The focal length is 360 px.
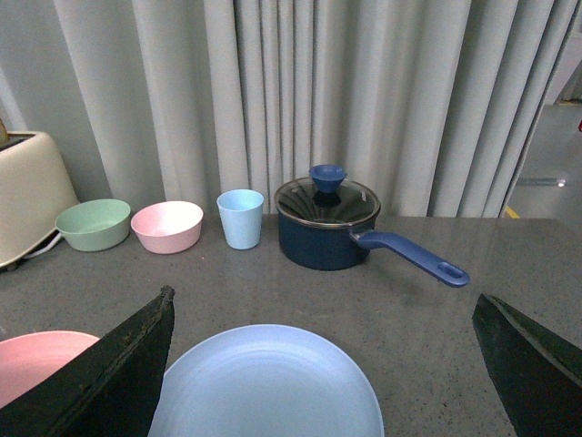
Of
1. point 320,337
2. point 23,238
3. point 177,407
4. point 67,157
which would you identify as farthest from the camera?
point 67,157

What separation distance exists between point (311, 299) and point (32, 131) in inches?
22.35

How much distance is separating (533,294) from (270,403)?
414 millimetres

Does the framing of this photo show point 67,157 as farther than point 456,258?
Yes

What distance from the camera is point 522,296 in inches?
20.42

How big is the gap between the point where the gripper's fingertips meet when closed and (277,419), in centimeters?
29.8

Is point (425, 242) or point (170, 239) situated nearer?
point (170, 239)

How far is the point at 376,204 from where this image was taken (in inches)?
22.42

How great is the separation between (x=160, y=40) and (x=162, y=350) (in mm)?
572

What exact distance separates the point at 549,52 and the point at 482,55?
0.322 feet

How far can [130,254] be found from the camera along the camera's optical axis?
0.593m

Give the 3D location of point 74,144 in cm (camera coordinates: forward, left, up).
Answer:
(66.5, 40.3, 14.6)

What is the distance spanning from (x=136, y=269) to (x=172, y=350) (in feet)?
0.609

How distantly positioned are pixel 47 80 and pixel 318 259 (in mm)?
548

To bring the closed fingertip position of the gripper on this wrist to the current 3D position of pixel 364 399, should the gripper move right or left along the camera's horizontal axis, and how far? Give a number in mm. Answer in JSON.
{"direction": "right", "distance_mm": 63}

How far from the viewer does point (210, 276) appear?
54.7cm

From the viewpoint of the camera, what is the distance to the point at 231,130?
24.27 inches

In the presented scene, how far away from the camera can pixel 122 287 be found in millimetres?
520

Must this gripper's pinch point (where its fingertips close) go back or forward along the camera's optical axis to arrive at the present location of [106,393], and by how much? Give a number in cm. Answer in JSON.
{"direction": "back", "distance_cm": 3.1}

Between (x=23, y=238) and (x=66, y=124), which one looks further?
(x=66, y=124)

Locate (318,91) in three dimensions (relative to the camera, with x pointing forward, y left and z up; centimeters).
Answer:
(59.1, -4.5, 21.5)

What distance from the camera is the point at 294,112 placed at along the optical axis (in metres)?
0.612

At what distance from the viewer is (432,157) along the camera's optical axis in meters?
0.653

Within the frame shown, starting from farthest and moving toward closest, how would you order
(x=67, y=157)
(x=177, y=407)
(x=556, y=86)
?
1. (x=67, y=157)
2. (x=556, y=86)
3. (x=177, y=407)

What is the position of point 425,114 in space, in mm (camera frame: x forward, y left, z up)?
(620, -230, 187)

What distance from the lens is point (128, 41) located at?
0.586 meters

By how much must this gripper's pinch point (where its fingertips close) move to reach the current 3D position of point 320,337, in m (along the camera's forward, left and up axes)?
(0.312, -0.025, -0.108)
